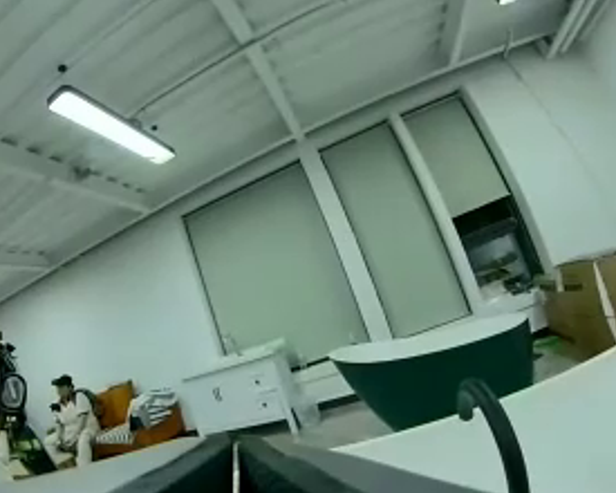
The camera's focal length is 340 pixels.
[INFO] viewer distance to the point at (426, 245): 3.42m
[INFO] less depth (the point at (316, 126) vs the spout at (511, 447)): the spout at (511, 447)
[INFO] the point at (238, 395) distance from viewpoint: 2.99m
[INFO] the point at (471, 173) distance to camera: 3.44m
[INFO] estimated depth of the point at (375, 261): 3.49m
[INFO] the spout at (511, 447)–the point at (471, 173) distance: 3.59m
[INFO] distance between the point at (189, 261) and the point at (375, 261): 2.08m
